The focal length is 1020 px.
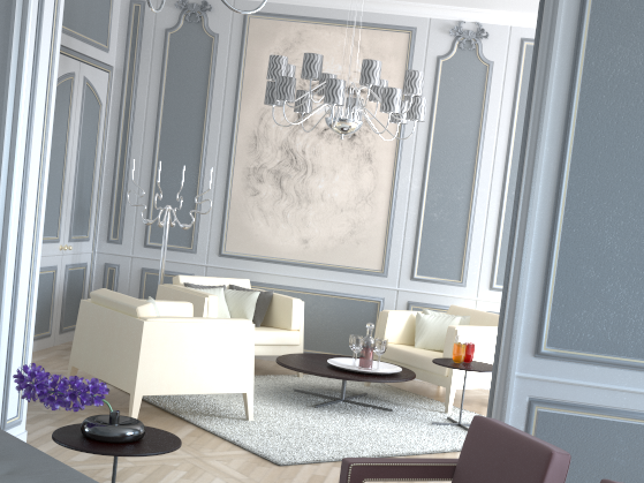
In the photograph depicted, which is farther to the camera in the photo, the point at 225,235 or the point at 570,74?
the point at 225,235

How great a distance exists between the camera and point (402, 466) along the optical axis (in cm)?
311

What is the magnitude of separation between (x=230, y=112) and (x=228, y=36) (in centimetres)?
56

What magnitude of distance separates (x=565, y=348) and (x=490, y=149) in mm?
3791

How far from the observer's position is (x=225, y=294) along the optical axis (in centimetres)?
721

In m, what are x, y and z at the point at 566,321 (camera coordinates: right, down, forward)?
(0.93, 0.30, 3.85)

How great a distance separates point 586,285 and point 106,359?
271cm

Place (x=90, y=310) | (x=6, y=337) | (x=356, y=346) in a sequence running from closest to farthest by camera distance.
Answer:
(x=6, y=337), (x=90, y=310), (x=356, y=346)

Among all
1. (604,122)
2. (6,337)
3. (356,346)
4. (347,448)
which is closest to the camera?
(604,122)

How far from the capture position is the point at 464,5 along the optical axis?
24.0 feet

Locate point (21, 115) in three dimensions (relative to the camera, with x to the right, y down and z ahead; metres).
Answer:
(-1.21, -0.50, 4.19)

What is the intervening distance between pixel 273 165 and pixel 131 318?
271 cm

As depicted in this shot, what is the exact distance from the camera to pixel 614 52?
150 inches

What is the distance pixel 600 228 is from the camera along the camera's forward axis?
151 inches

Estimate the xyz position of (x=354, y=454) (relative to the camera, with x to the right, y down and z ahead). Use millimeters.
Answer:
(160, 1058, 5024)

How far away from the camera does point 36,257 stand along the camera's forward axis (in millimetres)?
4428

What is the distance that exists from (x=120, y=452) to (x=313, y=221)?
4.63m

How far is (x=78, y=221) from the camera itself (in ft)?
24.8

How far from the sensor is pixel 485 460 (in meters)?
3.02

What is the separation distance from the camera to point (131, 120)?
787 cm

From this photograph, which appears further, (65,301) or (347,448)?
(65,301)

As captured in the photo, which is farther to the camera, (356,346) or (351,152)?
(351,152)

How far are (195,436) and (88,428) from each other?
1882 mm
